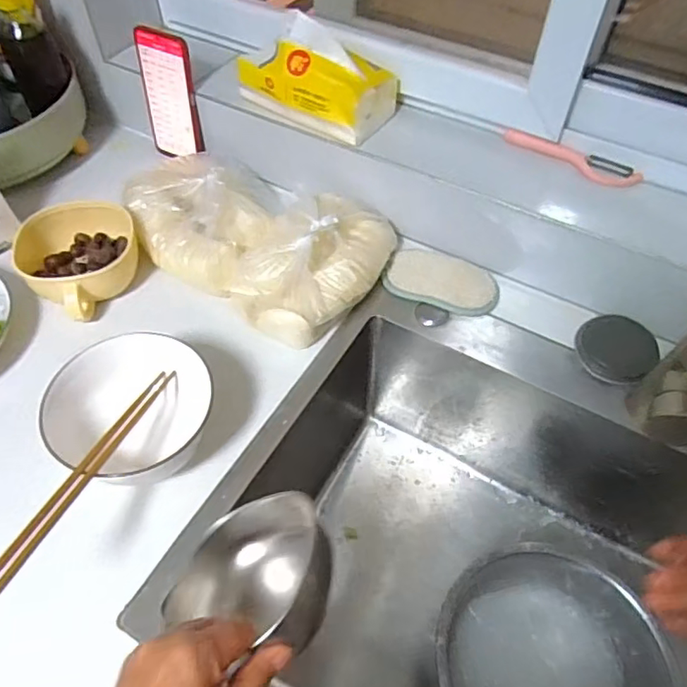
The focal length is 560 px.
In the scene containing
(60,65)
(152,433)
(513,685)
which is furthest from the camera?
(60,65)

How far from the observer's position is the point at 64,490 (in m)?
0.41

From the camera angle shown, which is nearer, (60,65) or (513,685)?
(513,685)

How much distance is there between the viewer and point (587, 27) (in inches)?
20.66

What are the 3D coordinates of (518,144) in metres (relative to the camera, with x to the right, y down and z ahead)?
(0.199, -0.226, 0.632)

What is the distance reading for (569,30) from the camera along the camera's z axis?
53.4 centimetres

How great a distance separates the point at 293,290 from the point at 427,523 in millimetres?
348

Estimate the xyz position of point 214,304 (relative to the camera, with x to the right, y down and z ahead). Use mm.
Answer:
(-152, -46, 658)

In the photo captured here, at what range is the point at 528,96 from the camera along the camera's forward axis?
597 mm

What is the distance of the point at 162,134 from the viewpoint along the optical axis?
0.76 meters

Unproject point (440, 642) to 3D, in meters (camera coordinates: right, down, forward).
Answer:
(0.094, 0.291, 0.541)

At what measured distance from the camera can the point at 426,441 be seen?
74.4cm

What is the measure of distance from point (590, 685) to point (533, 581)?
108mm

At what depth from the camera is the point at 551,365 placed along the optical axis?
23.42 inches

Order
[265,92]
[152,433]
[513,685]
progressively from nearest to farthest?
[152,433] → [513,685] → [265,92]

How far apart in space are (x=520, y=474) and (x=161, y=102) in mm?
668

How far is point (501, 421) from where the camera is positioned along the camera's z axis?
0.66 metres

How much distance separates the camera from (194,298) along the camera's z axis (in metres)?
0.66

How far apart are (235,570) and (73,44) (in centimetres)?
70.4

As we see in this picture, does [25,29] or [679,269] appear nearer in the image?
[679,269]

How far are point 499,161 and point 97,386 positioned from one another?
1.647 ft

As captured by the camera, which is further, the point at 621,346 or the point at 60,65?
the point at 60,65

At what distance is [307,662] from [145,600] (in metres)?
0.52
